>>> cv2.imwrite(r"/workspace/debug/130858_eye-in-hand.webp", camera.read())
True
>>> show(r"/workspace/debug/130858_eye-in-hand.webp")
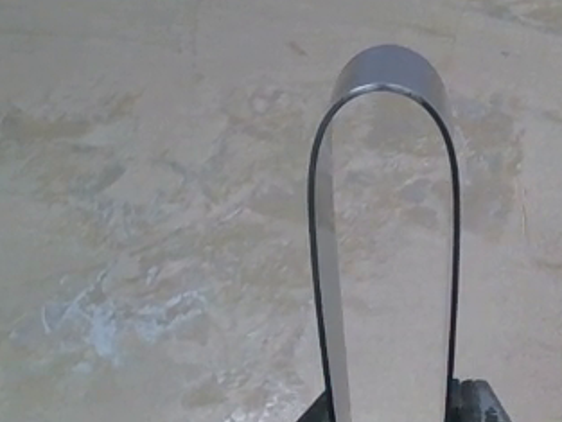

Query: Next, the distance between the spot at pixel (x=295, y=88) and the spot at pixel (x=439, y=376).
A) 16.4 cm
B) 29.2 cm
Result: A
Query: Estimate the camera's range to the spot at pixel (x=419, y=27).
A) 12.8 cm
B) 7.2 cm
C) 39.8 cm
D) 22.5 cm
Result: C
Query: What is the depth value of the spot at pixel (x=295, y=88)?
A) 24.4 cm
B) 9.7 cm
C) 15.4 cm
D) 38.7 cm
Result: D
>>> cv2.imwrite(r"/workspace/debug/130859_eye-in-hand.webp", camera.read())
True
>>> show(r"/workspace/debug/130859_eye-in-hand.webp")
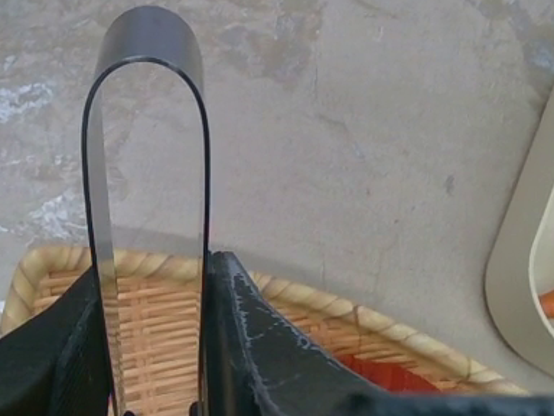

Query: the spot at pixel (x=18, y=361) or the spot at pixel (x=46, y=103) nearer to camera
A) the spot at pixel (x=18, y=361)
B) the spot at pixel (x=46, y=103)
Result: A
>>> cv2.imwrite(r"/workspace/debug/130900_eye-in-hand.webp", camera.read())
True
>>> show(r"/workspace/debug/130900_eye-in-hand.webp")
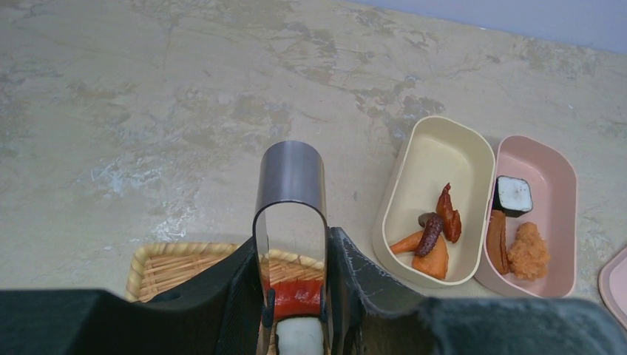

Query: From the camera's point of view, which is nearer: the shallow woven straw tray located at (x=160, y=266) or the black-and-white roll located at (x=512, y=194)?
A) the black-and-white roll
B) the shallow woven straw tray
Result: B
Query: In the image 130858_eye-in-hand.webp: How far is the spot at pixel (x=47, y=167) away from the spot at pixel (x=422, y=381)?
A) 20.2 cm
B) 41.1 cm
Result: A
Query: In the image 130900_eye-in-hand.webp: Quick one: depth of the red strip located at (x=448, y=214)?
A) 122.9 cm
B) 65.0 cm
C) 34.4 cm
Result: C
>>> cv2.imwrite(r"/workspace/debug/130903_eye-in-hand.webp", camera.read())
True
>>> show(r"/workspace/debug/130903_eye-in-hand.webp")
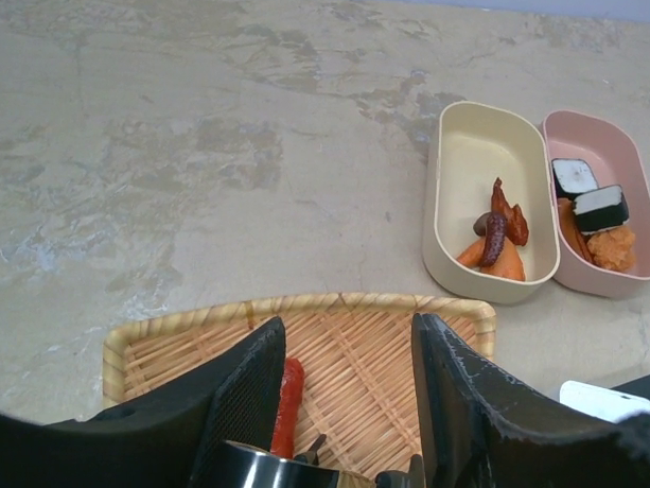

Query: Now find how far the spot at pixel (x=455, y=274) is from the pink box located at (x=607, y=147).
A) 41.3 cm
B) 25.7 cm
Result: B
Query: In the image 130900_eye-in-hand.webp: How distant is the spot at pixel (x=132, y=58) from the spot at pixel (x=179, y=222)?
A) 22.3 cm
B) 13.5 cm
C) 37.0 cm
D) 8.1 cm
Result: A
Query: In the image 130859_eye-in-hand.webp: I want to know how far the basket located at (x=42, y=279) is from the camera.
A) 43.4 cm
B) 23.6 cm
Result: B
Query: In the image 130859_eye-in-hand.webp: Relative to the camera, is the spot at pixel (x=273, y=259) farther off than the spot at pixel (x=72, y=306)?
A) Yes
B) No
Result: A
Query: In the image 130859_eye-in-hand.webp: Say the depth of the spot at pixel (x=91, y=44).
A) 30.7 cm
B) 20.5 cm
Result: A
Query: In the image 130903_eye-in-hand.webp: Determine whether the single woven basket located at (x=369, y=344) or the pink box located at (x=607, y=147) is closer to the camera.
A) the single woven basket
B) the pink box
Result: A
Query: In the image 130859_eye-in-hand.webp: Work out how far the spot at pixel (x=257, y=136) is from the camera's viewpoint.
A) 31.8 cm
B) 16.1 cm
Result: A
